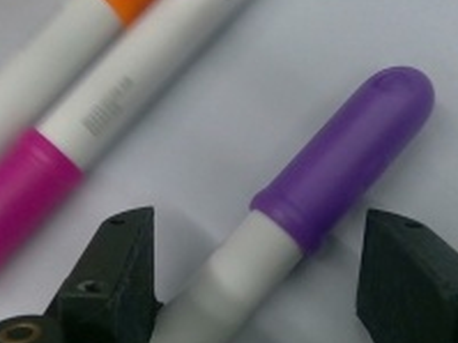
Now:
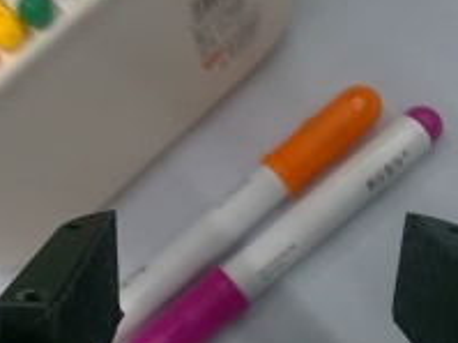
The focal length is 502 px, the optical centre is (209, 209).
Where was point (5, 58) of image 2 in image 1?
out of view
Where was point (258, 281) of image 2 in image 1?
[90, 140]
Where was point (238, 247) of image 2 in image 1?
[59, 99]
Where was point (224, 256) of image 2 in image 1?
[41, 114]
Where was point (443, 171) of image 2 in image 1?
out of view
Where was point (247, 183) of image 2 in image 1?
[61, 11]
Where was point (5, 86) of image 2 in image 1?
out of view
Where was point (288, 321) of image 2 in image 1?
[145, 193]
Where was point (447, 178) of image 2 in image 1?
out of view
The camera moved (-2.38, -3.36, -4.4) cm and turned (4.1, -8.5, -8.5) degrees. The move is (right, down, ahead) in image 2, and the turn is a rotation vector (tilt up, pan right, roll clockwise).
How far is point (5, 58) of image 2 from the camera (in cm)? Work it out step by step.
Match in image 1: out of view, so can't triangulate
Depth by eye ≈ 22.0 cm
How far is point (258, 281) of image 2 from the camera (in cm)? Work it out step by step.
Match in image 1: (90, 140)
Lens distortion: small
Corrected for the turn = (90, 140) rotated by (-4.1, 8.5, 8.5) degrees = (175, 166)
Parallax in y = 166 − 281 = -115 px
Pixels from centre = 166 − 209 = -43 px
Depth = (focal length × move down − pixels from centre × move ahead) / parallax = (502 × (-3.36) − (-43) × (-4.4)) / (-115) = (-1686.72 − 189.2) / (-115) = -1875.92 / (-115) = 16.3 cm
